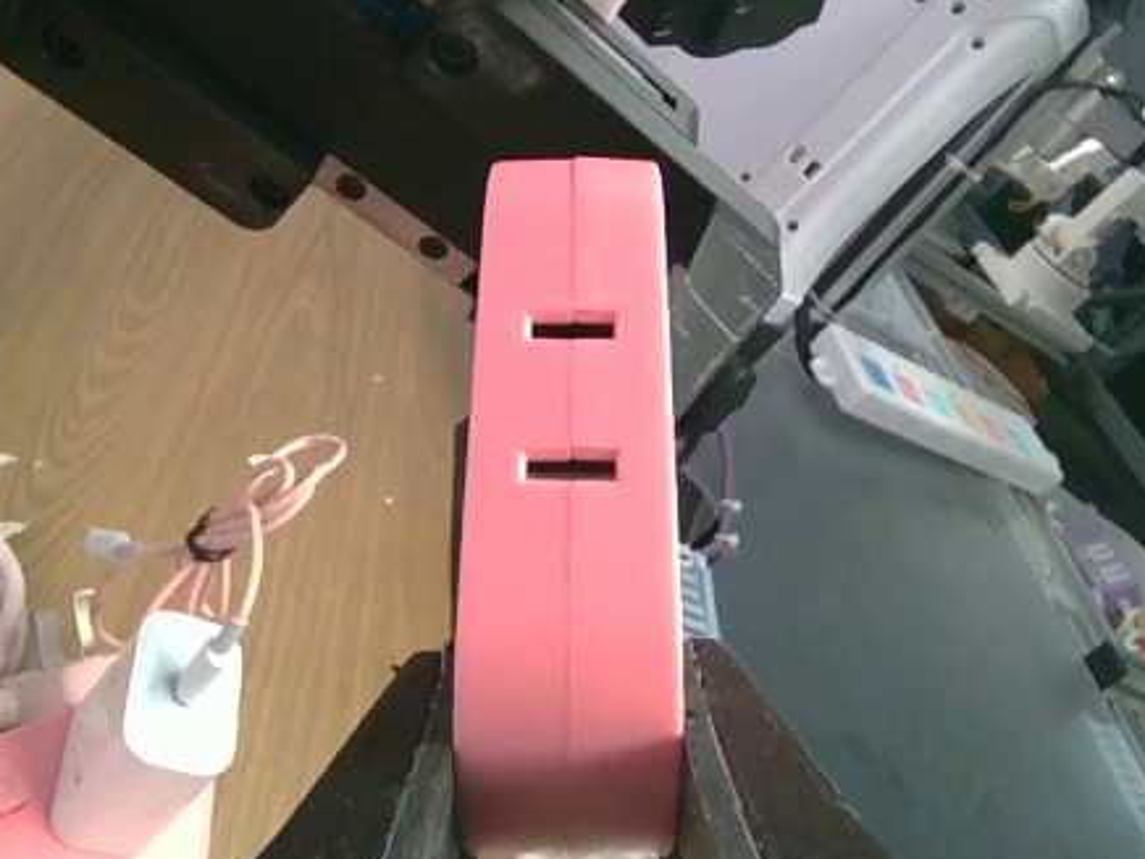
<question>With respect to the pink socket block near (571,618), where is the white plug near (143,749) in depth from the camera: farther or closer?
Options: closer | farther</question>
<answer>farther</answer>
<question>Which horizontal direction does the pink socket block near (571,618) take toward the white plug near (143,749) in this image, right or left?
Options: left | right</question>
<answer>left</answer>
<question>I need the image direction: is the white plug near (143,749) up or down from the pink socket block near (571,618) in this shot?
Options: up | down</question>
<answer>down</answer>
